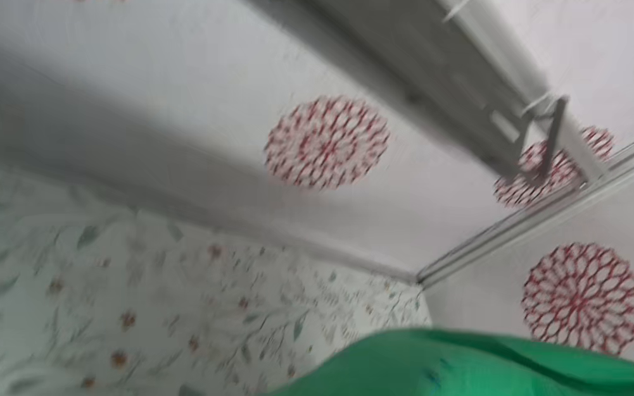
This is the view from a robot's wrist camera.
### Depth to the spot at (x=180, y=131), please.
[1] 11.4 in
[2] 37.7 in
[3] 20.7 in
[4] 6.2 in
3

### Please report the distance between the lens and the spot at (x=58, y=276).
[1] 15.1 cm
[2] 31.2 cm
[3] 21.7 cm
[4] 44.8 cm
4

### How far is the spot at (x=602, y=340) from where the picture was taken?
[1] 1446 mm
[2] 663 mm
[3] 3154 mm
2

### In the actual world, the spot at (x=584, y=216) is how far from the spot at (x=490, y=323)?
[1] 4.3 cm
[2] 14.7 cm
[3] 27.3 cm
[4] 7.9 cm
3

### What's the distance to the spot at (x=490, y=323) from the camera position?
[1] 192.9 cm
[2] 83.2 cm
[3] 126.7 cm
2

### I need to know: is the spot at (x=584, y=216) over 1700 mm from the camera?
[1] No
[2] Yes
1

